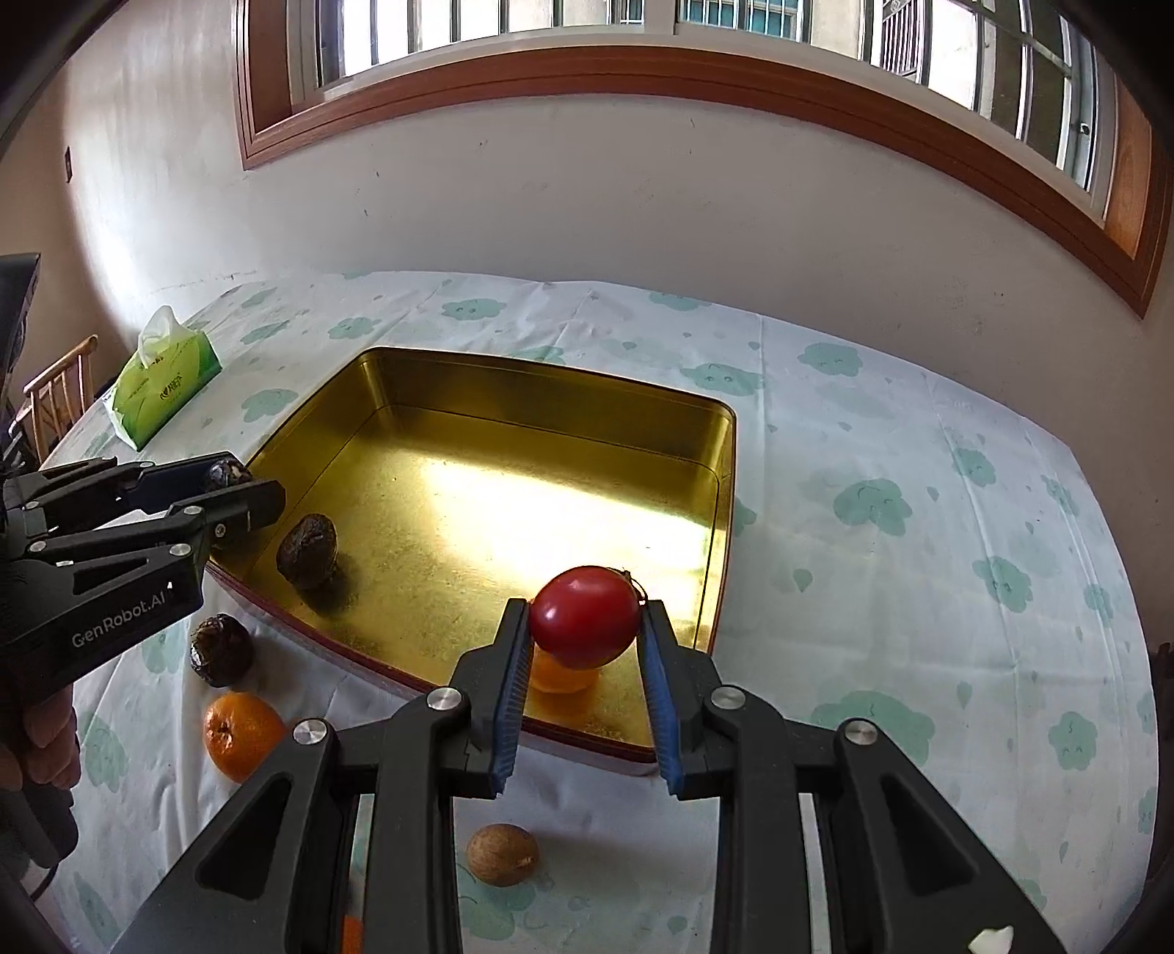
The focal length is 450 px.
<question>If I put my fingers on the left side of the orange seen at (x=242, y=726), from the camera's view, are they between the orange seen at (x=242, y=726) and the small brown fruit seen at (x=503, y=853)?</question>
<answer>no</answer>
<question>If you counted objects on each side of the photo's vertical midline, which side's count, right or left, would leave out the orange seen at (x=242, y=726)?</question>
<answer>right</answer>
